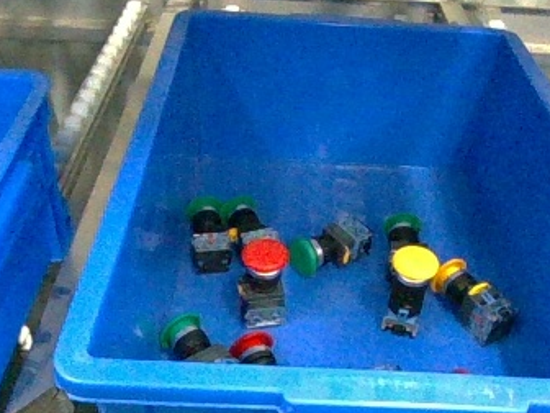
Give the 3D distance separating the spot at (171, 87) and the spot at (63, 381).
About 12.7 in.
I'd like to know how much farther the spot at (193, 213) is than the spot at (460, 343) from where the camera is.
About 3.7 in.
what depth is the spot at (171, 87) at
About 22.7 in.
What's the distance to the spot at (514, 361) from the camera position?
About 21.7 in.
Work out how far the spot at (490, 235) is from the camera's viewpoint.
About 26.1 in.
